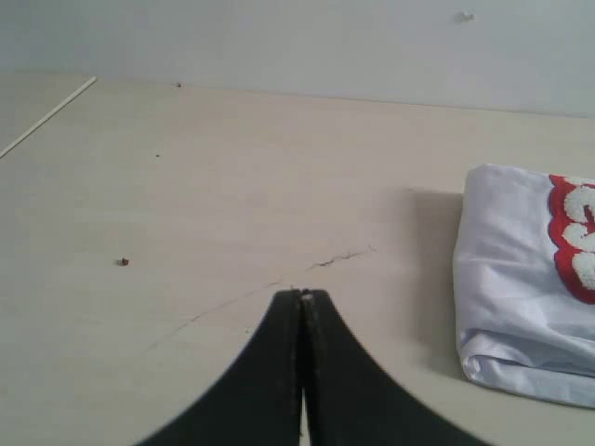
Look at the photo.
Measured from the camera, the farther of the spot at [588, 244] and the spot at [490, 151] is the spot at [490, 151].
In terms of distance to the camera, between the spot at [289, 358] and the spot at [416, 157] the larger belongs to the spot at [416, 157].
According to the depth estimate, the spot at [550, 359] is 29.1 cm from the camera.
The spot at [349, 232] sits 41.3 cm from the camera.
